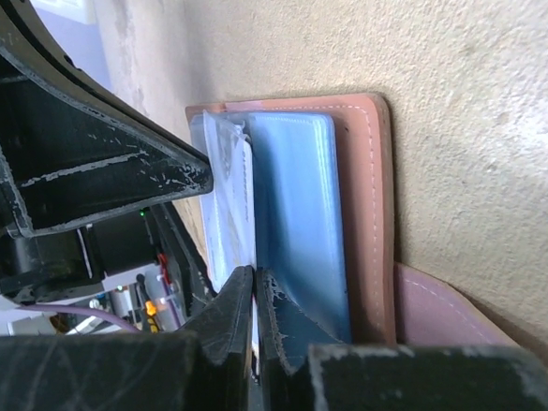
Of point (76,35) and point (516,49), the one in front from the camera's view is point (516,49).
The camera sees point (120,229) at a depth of 40 cm.
Point (535,81) has a depth from the camera of 6 cm.
From where the picture was taken, point (65,36) is about 54 cm away.
The estimated depth of point (541,117) from the camera is 6 cm.
From point (114,224) to point (541,117) it is 40 cm.
